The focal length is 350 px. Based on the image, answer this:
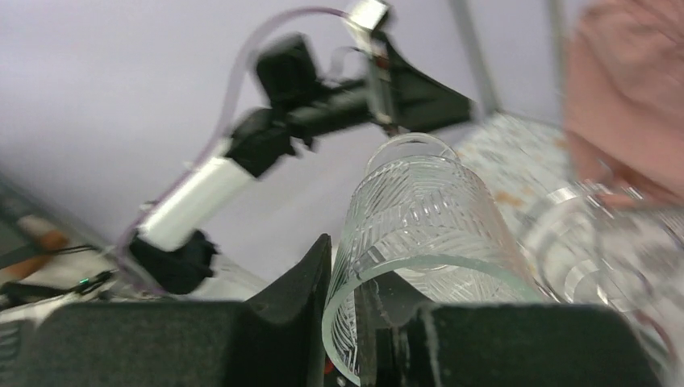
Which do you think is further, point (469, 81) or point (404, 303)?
point (469, 81)

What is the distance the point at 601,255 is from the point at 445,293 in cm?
61.0

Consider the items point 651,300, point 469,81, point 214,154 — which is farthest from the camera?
point 469,81

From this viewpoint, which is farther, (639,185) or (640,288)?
(639,185)

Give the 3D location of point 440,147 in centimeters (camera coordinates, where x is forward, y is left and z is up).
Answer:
(18.8, -5.1, 2.7)

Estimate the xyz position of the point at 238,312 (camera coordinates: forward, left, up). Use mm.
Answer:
(35, 11, -12)

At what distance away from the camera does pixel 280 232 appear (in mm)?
941

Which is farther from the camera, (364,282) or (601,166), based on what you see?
(601,166)

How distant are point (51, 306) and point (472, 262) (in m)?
0.784

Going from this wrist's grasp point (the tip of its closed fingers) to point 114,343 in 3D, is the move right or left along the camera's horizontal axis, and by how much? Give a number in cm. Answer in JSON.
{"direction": "left", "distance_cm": 2.0}

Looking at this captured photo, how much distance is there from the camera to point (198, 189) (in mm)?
449

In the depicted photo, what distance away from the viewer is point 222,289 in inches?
22.23

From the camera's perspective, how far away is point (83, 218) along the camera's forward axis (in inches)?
29.19

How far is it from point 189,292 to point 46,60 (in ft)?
1.645

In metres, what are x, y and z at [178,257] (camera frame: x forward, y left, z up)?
(0.502, 0.241, -0.087)

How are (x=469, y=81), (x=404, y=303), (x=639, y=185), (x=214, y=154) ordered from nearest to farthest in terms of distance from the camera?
(x=404, y=303), (x=214, y=154), (x=639, y=185), (x=469, y=81)

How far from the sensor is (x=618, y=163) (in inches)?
23.80

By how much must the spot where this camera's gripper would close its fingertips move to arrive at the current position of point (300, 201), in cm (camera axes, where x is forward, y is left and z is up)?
(77.8, 11.8, 0.9)

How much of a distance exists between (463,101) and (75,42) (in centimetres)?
69.3

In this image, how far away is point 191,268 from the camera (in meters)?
0.512

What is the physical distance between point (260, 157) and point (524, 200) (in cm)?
59.6

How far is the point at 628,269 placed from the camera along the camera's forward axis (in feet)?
1.835

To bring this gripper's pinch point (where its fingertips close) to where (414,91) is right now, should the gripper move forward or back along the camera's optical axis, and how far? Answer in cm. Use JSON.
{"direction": "forward", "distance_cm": 21.5}

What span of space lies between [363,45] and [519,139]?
664 mm

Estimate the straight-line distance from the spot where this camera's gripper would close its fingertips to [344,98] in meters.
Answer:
0.274

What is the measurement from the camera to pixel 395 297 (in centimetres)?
8.0

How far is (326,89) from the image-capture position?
0.397m
